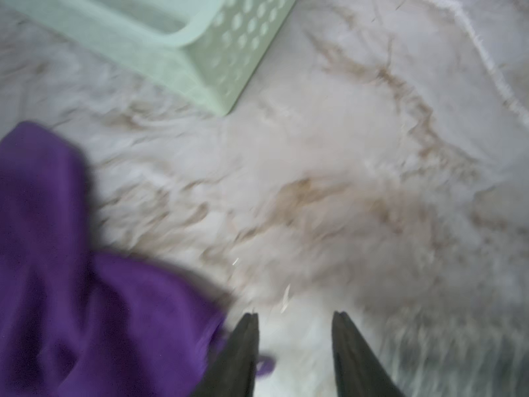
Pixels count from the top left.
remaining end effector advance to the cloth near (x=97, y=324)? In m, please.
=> approximately 0.04 meters
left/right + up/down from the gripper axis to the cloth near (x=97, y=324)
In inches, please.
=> left: 6 inches, down: 2 inches
